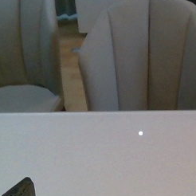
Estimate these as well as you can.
Who is nearer to the camera, the spot at x=113, y=87 or the spot at x=131, y=192? -> the spot at x=131, y=192
Who is nearer to the camera, the spot at x=161, y=5 or the spot at x=84, y=160? -> the spot at x=84, y=160
Who is nearer to the camera, the spot at x=172, y=194 or the spot at x=57, y=103? -> the spot at x=172, y=194
What's the as-the-crow-flies distance from the spot at x=84, y=160 to the spot at x=172, y=194? No need to be exact. Spell it out. -> twenty centimetres
